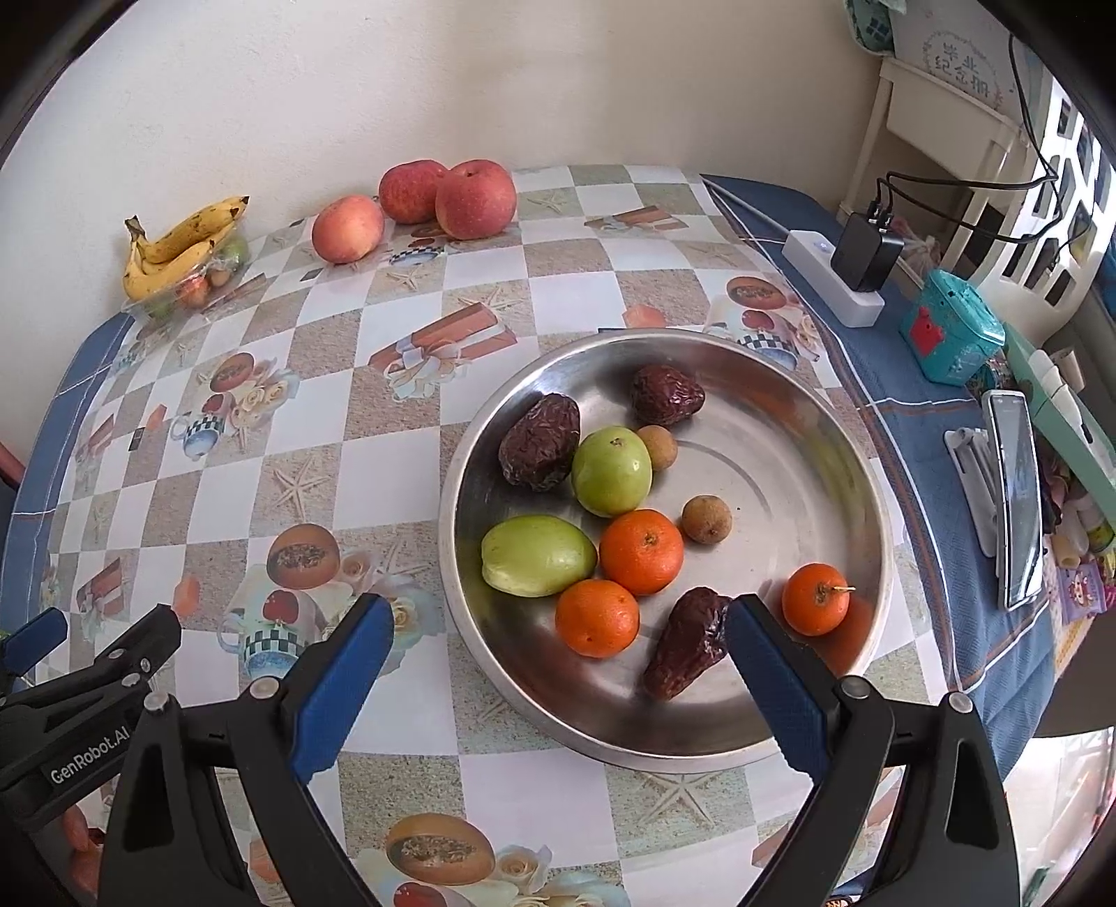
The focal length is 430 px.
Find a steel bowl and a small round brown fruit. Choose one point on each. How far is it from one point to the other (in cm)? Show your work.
Steel bowl: pixel (765, 445), depth ≈ 22.9 cm
Small round brown fruit: pixel (706, 518), depth ≈ 19.2 cm
Offset in the image plane ≈ 6.4 cm
Depth offset = 22.9 - 19.2 = 3.7 cm
Total distance = √(offset in the image plane² + depth offset²) = √(6.4² + 3.7²) = 7.4 cm
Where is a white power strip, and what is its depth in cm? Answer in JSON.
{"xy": [808, 250], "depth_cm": 29.8}
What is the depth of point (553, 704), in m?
0.151
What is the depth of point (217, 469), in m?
0.233
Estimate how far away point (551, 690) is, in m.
0.160
